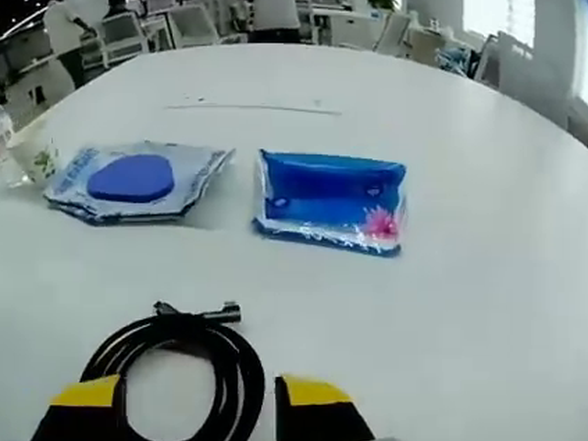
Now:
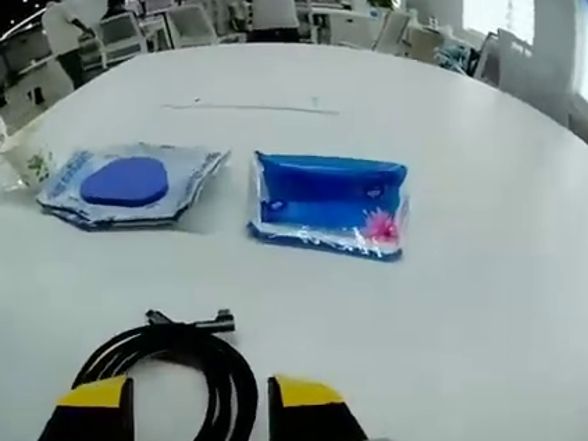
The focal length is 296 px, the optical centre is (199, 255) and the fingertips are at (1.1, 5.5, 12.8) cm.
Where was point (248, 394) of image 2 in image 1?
[255, 383]
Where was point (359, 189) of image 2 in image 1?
[359, 188]
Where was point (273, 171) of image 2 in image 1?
[277, 169]
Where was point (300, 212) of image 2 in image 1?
[303, 209]
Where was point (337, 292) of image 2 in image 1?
[338, 286]
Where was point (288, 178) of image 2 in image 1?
[292, 176]
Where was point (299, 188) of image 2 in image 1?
[302, 186]
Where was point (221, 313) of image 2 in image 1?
[228, 304]
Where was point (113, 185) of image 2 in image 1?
[119, 182]
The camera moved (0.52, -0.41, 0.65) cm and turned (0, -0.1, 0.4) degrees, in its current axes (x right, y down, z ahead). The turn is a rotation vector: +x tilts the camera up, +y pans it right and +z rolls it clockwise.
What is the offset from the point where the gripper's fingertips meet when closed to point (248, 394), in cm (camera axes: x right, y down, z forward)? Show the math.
In image 1: (255, 383)
Lens distortion: too large to triangulate
Estimated depth ≈ 13.8 cm
Right of the camera ≈ 2.5 cm
Down from the camera ≈ 7.1 cm
Offset = (right, down, depth) - fingertips = (2.5, 7.1, 13.8) - (1.1, 5.5, 12.8) = (1.4, 1.6, 1.0) cm
Between the fingers? maybe
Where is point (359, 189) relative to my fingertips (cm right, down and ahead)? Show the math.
In image 1: (359, 188)
Lens distortion: too large to triangulate
Estimated depth ≈ 21.0 cm
Right of the camera ≈ 12.9 cm
Down from the camera ≈ -5.3 cm
Offset = (right, down, depth) - fingertips = (12.9, -5.3, 21.0) - (1.1, 5.5, 12.8) = (11.8, -10.8, 8.2) cm
Between the fingers? no
